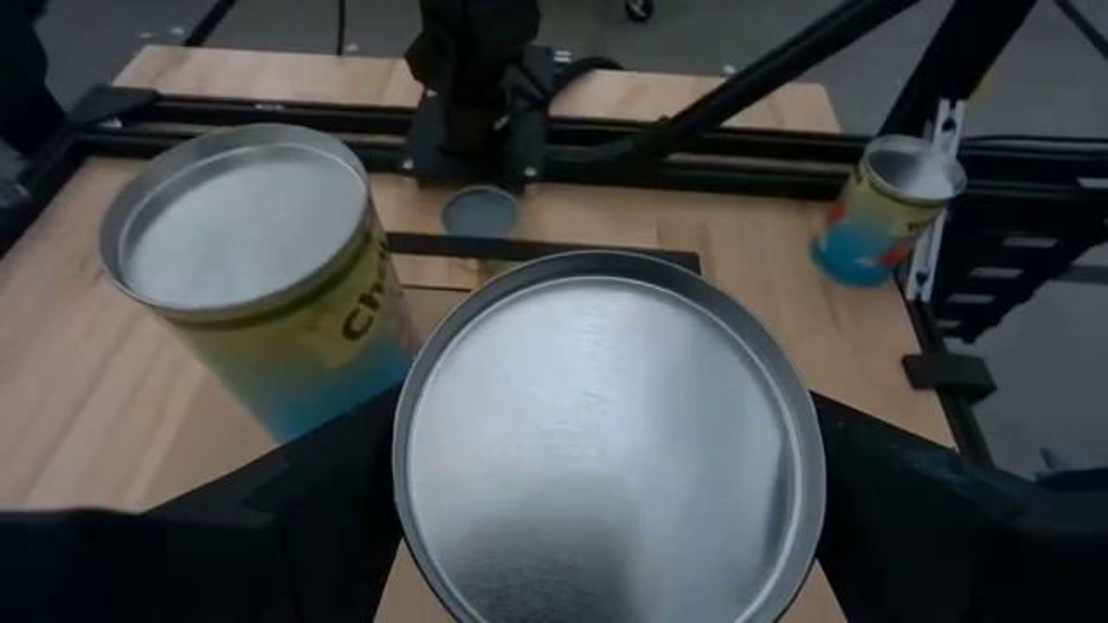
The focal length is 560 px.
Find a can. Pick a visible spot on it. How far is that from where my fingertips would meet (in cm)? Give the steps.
Where the fingertips would meet: at (609, 414), depth ≈ 11.0 cm
Can: at (244, 248), depth ≈ 14.5 cm
Forward = object depth - fingertip depth = 14.5 - 11.0 = 3.5 cm
Right of the fingertips ≈ -9.2 cm
Down from the fingertips ≈ -3.7 cm
Distance = sqrt(forward^2 + right^2 + down^2) = sqrt(3.5^2 + (-9.2)^2 + (-3.7)^2) = 10.5 cm
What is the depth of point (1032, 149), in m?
0.538
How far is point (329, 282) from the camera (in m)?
0.146
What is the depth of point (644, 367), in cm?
10.3
